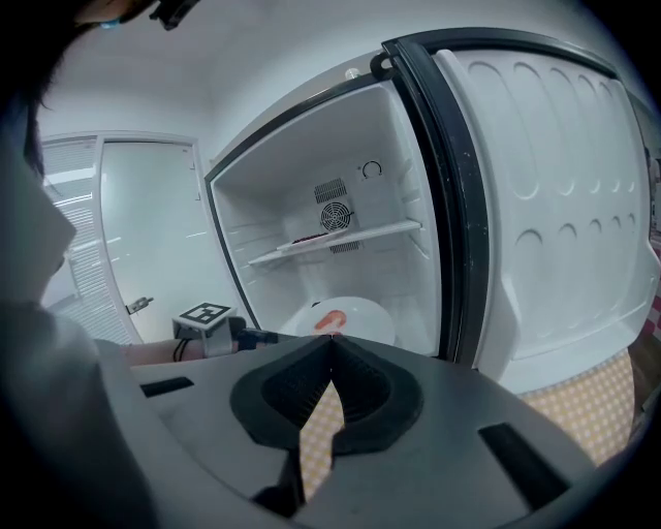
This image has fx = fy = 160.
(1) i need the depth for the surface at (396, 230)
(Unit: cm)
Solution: About 22.0 cm
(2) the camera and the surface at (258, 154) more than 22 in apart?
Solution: Nope
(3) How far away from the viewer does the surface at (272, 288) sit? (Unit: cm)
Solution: About 39.2 cm
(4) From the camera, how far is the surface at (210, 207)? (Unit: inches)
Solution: About 11.4 in
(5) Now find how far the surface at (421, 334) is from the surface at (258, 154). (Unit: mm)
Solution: About 441 mm
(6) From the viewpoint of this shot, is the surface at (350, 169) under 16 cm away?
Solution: Nope
